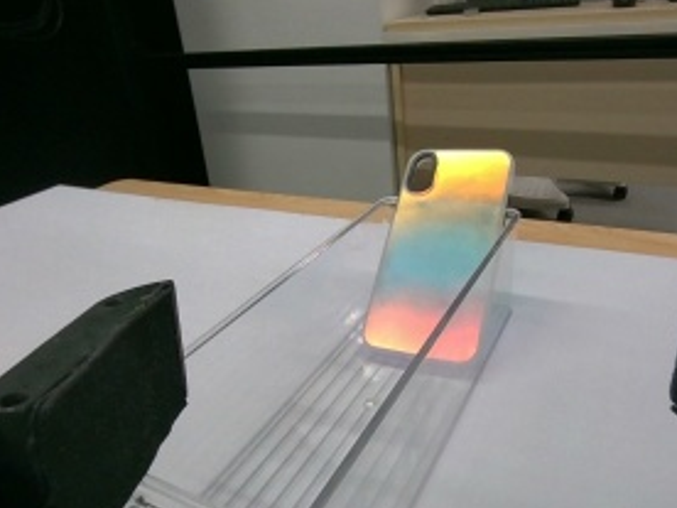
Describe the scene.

A clear plastic container sits on a white-covered table, with a colourful phone case propped upright at its far end. Dark gripper parts show at the edges of the view. Behind the table are a pale wall and some light wooden furniture.

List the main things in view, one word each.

Case, container, table, gripper, wall, furniture

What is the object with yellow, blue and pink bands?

A phone case

From the camera, how far is the spot at pixel (484, 504)?

0.22 meters

which is nearer, the spot at pixel (401, 13) or the spot at pixel (609, 217)

the spot at pixel (401, 13)

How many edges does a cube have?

Twelve

Which is the more faraway one, the phone case located at (445, 256) or the tray located at (351, 462)?

the phone case

